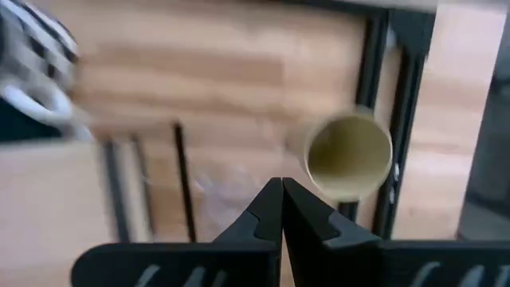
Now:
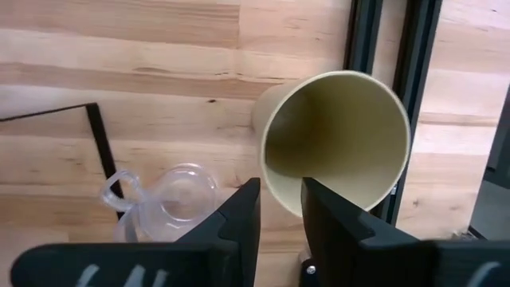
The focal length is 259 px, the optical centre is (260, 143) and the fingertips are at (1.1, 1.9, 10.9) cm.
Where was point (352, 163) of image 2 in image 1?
[355, 175]
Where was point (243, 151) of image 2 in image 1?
[282, 163]
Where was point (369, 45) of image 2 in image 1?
[372, 90]
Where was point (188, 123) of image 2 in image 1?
[244, 139]
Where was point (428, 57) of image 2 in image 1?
[415, 101]
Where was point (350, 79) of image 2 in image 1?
[355, 119]
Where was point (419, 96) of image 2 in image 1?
[409, 127]
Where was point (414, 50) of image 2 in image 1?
[405, 97]
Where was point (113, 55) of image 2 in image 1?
[196, 89]
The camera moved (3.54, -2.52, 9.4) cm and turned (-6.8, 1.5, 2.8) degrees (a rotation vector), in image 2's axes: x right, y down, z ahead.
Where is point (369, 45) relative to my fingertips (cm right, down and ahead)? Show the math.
Match in image 1: (372, 90)
Lens distortion: small
With the camera's turn undone = (372, 90) rotated by (6.8, -1.5, -2.8) degrees = (364, 52)
Parallax in y = 52 - 45 = 7 px, too small to triangulate
Depth by eye: about 23.4 cm
Right of the camera = (x - centre x) * depth / focal length = (369 - 260) * 23.4 / 259 = 9.8 cm
Down from the camera = (y - centre y) * depth / focal length = (45 - 143) * 23.4 / 259 = -8.9 cm
Offset = (right, down, depth) - fingertips = (9.8, -8.9, 23.4) - (1.1, 1.9, 10.9) = (8.7, -10.8, 12.5) cm
Would closing now pinch that exact spot? no
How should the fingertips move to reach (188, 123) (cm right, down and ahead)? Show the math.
Match in image 1: (244, 139)
Lens distortion: small
With the camera's turn undone = (244, 139) rotated by (6.8, -1.5, -2.8) degrees = (236, 109)
Parallax in x = 236 - 188 = 48 px
Pixels from centre = 236 - 260 = -24 px
Depth = (focal length * move right - pixels from centre * move ahead) / parallax = (259 * 3.54 - (-24) * 9.4) / 48 = (916.86 - (-225.6)) / 48 = 1142.46 / 48 = 23.8 cm
Right of the camera = (x - centre x) * depth / focal length = (188 - 260) * 23.8 / 259 = -6.6 cm
Down from the camera = (y - centre y) * depth / focal length = (123 - 143) * 23.8 / 259 = -1.8 cm
Offset = (right, down, depth) - fingertips = (-6.6, -1.8, 23.8) - (1.1, 1.9, 10.9) = (-7.7, -3.7, 12.9) cm
Would closing now pinch that exact spot? no
